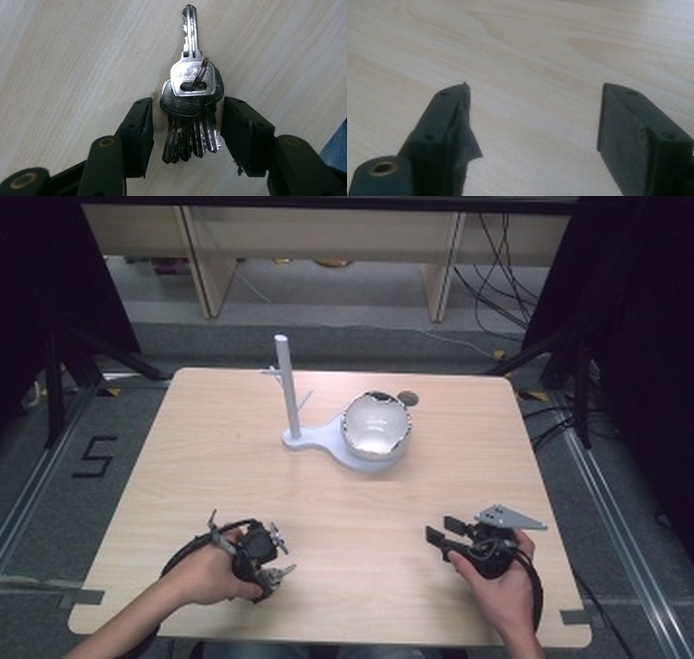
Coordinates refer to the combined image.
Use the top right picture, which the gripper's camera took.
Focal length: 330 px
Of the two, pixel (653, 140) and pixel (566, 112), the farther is pixel (566, 112).
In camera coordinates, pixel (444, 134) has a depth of 7.5 cm.
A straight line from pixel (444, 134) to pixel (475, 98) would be 12.3 cm long.
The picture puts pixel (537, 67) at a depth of 20.0 cm.
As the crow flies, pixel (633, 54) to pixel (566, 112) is 5.2 cm.
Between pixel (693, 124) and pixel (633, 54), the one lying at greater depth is pixel (633, 54).
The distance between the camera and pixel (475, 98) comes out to 19.7 cm.
